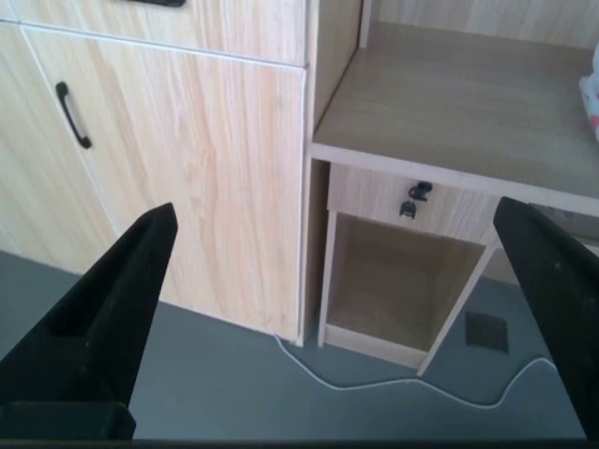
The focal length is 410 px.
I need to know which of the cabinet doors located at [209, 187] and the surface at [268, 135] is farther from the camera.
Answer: The cabinet doors located at [209, 187].
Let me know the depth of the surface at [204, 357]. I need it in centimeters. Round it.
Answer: Approximately 110cm.
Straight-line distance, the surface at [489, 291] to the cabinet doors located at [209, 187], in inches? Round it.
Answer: Approximately 36in.
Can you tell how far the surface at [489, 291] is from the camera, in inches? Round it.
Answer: Approximately 48in.
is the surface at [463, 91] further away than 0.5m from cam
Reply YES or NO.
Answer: YES.
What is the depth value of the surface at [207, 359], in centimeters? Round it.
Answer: Approximately 110cm.
